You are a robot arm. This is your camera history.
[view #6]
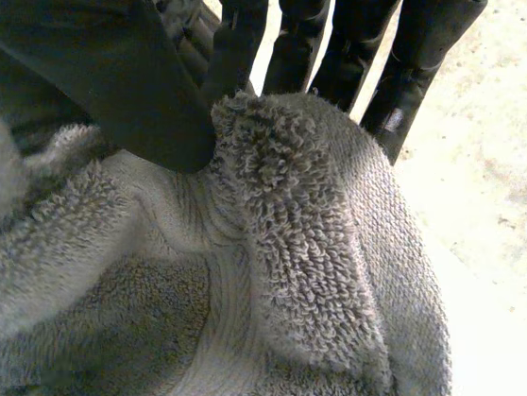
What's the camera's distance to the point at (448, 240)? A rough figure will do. 726 millimeters
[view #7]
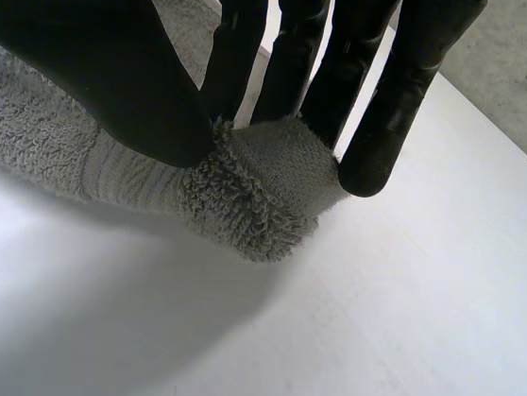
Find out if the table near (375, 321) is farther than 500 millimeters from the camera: no
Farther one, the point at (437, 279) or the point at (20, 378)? the point at (437, 279)
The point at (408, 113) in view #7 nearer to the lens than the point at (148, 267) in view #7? yes
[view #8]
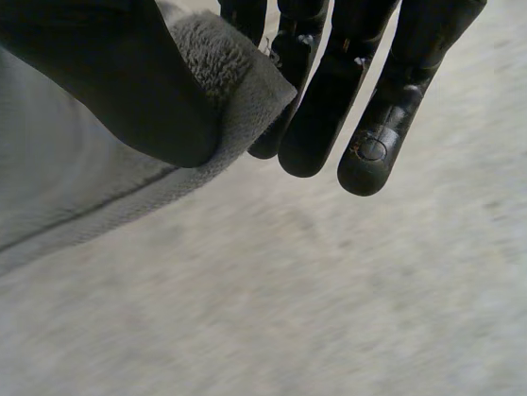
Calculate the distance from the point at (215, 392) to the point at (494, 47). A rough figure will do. 764 millimeters
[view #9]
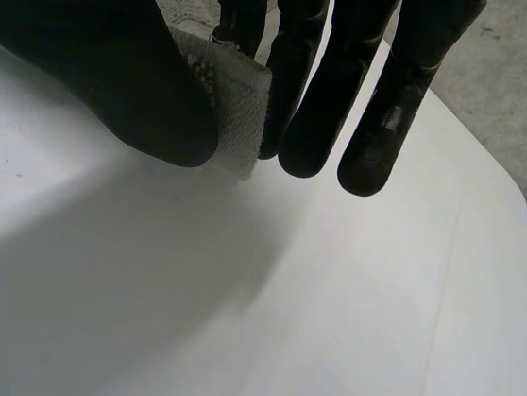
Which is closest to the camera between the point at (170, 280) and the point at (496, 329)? the point at (170, 280)
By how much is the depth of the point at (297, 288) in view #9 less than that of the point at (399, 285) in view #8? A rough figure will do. 377 millimeters
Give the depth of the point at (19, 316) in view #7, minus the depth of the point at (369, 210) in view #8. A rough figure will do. -467 millimeters
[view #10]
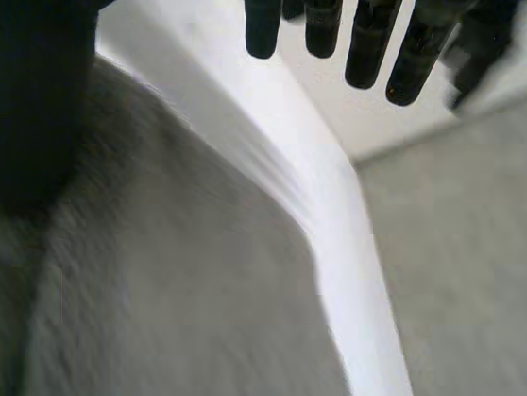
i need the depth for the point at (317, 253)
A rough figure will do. 443 millimeters
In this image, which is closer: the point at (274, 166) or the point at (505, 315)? the point at (274, 166)
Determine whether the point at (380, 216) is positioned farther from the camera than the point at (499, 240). yes
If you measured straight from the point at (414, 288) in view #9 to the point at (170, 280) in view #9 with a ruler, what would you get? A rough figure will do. 184 millimeters
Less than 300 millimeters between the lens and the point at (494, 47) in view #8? no
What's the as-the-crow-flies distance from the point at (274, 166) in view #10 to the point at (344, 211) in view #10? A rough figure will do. 250 millimeters
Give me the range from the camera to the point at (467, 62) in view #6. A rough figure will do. 636 millimeters
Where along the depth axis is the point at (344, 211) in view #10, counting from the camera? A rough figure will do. 628 millimeters
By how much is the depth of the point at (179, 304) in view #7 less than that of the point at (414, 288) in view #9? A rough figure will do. 107 millimeters
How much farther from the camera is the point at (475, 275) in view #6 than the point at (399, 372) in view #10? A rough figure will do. 142 millimeters
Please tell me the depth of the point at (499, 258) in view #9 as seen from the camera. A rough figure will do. 395 millimeters
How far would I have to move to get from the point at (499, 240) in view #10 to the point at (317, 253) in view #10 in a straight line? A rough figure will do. 403 millimeters
